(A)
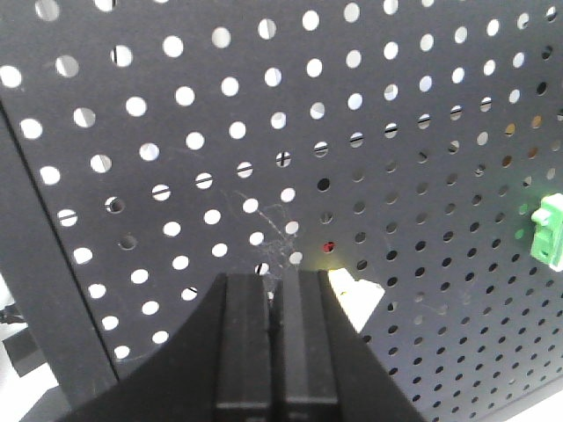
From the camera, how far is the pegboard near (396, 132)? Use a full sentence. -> The pegboard near (396, 132) has a depth from the camera of 17.8 cm.
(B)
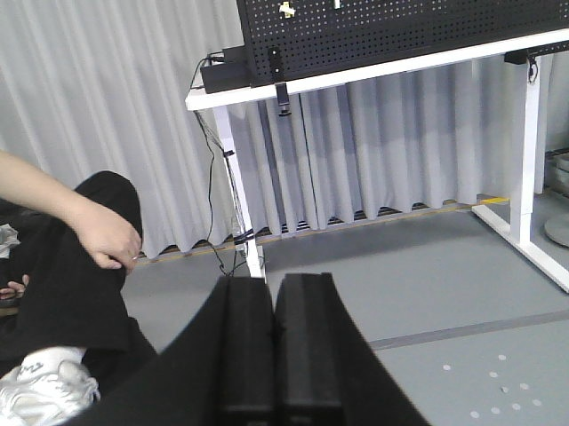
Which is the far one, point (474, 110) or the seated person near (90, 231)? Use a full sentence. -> Between point (474, 110) and the seated person near (90, 231), the more distant from the lens is point (474, 110).
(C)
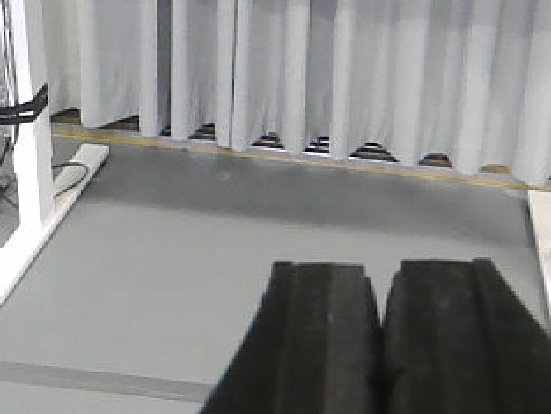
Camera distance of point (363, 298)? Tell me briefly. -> Point (363, 298) lies at roughly 10.5 cm from the camera.
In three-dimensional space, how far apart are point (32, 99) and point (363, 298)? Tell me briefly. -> Between point (32, 99) and point (363, 298), the distance is 163.2 cm.
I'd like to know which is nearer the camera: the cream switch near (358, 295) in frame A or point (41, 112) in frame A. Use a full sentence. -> When the cream switch near (358, 295) in frame A and point (41, 112) in frame A are compared by distance to the camera, the closer is point (41, 112) in frame A.
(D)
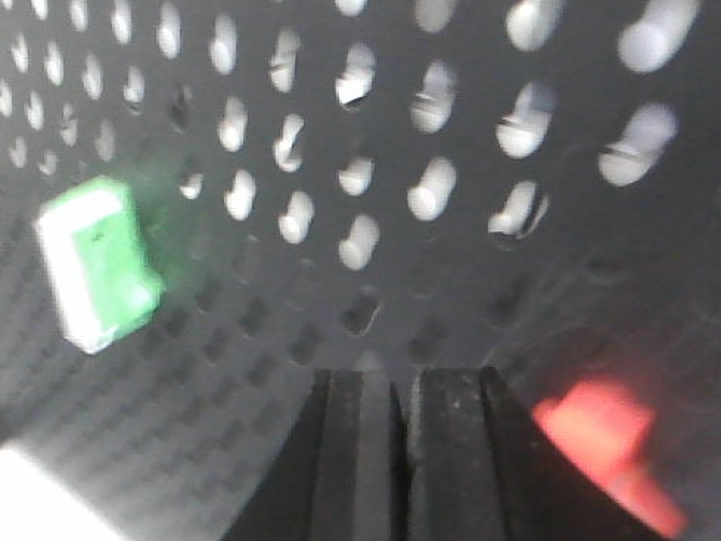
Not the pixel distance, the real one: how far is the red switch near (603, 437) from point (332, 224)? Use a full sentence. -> Point (332, 224) lies at a distance from the red switch near (603, 437) of about 6.9 cm.
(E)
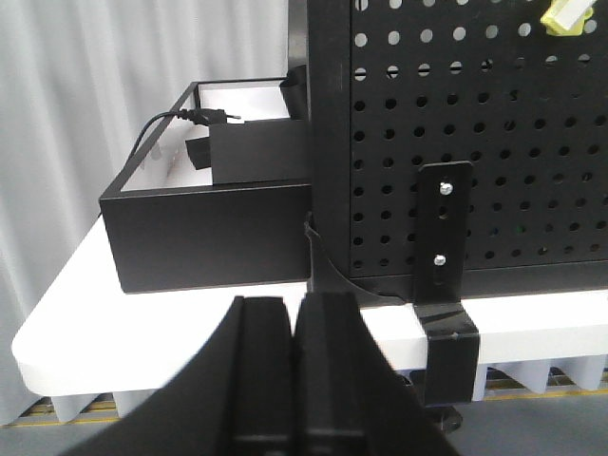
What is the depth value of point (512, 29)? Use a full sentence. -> From the viewpoint of this photo, point (512, 29) is 22.9 cm away.
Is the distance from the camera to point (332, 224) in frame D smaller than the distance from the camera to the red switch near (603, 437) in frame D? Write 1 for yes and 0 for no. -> 0
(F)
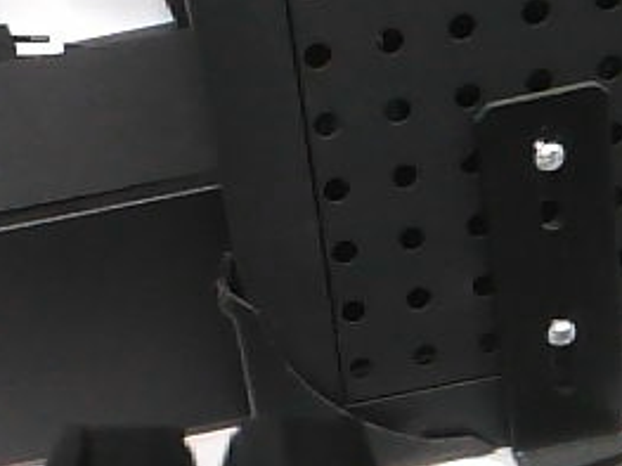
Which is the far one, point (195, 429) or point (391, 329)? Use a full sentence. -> Comparing point (195, 429) with point (391, 329), the object at greater depth is point (195, 429).
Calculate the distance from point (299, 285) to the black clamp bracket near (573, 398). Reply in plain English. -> Straight-line distance, point (299, 285) to the black clamp bracket near (573, 398): 7.5 cm.
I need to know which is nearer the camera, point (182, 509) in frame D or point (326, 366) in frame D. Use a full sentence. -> Looking at point (182, 509) in frame D and point (326, 366) in frame D, what sits nearer the lens is point (326, 366) in frame D.
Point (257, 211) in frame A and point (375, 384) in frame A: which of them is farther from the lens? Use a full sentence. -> As for point (257, 211) in frame A and point (375, 384) in frame A, the farther away is point (257, 211) in frame A.
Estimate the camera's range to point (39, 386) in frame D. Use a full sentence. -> From where the picture was taken, point (39, 386) in frame D is about 30.6 cm away.
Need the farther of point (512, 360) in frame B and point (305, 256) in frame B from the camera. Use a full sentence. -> Out of point (512, 360) in frame B and point (305, 256) in frame B, the one further from the camera is point (305, 256) in frame B.
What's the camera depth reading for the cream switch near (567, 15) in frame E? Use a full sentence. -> Relative to the camera, the cream switch near (567, 15) in frame E sits at a depth of 21.2 cm.
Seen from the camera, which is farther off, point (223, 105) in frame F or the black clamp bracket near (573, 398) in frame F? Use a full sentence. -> In terms of distance to the camera, between point (223, 105) in frame F and the black clamp bracket near (573, 398) in frame F the larger belongs to the black clamp bracket near (573, 398) in frame F.
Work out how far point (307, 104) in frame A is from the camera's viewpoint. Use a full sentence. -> Point (307, 104) in frame A appears at a camera distance of 16.1 cm.
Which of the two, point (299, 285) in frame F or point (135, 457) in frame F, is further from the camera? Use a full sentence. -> For point (299, 285) in frame F versus point (135, 457) in frame F, the deeper object is point (299, 285) in frame F.
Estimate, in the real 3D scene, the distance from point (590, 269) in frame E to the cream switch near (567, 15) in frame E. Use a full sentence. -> The real-world distance between point (590, 269) in frame E and the cream switch near (567, 15) in frame E is approximately 15.8 cm.
